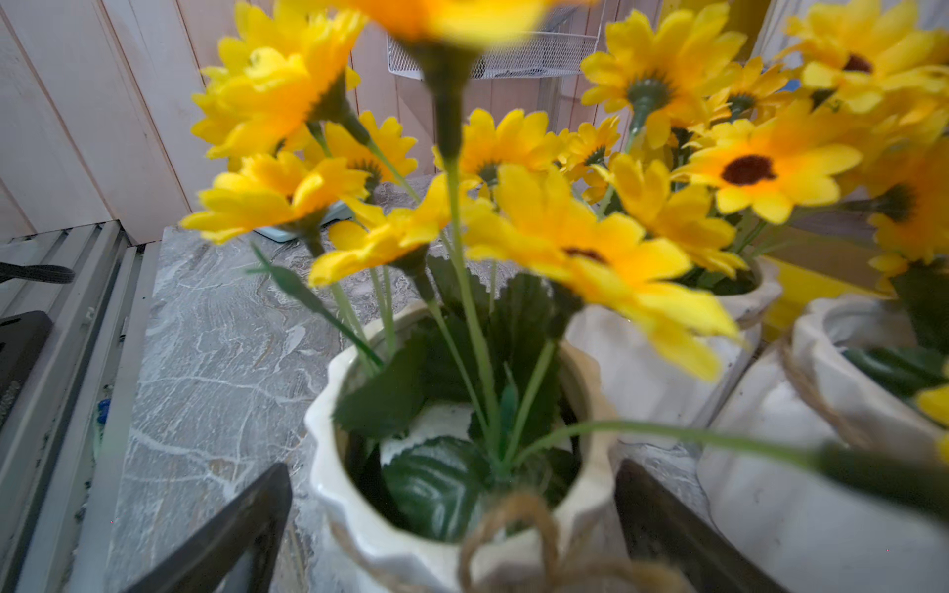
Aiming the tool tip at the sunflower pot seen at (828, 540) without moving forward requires 112mm right and 19mm down.
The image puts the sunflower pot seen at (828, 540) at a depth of 100mm.
